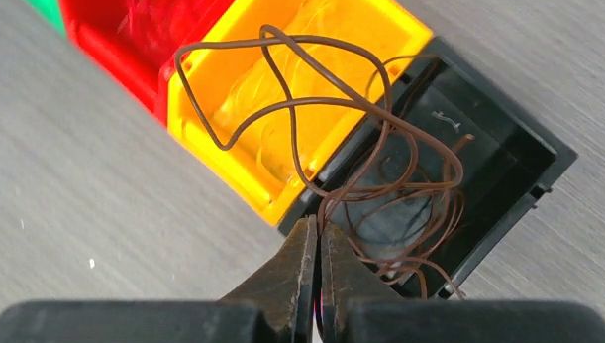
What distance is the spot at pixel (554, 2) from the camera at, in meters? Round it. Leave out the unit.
0.34

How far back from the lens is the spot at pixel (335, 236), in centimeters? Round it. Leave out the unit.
12

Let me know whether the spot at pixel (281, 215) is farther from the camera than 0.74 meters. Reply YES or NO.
NO.

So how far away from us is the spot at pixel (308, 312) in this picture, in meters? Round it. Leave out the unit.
0.08

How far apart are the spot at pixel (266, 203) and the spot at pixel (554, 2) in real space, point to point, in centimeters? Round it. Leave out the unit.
28

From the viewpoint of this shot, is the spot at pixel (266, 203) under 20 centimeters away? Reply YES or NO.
NO.

